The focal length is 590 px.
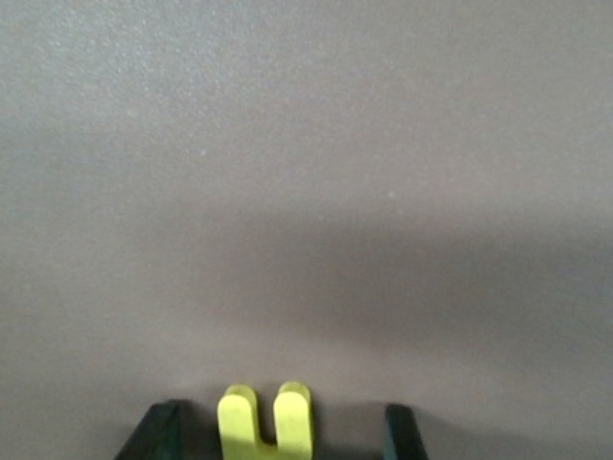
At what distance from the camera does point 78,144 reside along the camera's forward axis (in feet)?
0.497

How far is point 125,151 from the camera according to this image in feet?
0.495

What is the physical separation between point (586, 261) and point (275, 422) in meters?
0.089

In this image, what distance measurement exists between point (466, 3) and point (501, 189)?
46 millimetres

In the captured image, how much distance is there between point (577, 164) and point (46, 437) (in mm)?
158

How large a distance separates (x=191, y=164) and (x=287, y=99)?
2.9cm

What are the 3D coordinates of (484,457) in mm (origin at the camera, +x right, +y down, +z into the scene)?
(47, 60, 154)

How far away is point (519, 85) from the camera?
14.1 cm

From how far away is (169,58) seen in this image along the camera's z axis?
0.147 metres

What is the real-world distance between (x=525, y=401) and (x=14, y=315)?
13.7cm

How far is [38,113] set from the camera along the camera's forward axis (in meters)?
0.151

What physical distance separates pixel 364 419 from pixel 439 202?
2.37 inches

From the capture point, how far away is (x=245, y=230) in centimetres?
15.1

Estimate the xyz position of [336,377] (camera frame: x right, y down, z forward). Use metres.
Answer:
(0.008, 0.038, 0.154)

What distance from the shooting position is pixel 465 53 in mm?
141

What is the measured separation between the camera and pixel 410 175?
0.146m

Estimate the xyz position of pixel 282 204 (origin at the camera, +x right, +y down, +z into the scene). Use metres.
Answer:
(-0.006, -0.007, 0.149)

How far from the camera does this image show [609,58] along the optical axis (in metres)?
0.139
